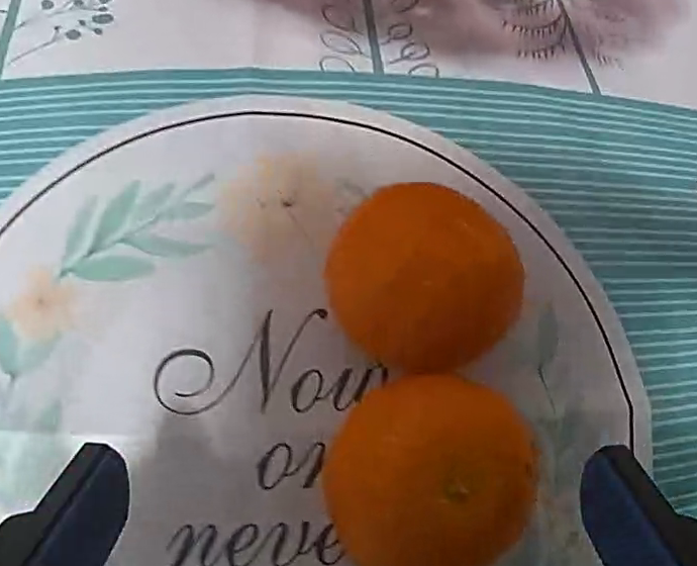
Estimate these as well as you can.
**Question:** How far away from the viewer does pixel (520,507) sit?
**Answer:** Roughly 11.6 cm

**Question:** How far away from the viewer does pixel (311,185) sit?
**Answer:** Roughly 17.3 cm

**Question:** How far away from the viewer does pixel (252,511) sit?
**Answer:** Roughly 13.8 cm

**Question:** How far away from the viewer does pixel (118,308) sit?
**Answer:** Roughly 15.2 cm

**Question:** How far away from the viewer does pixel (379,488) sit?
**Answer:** Roughly 11.4 cm

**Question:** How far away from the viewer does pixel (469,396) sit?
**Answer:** Roughly 12.0 cm

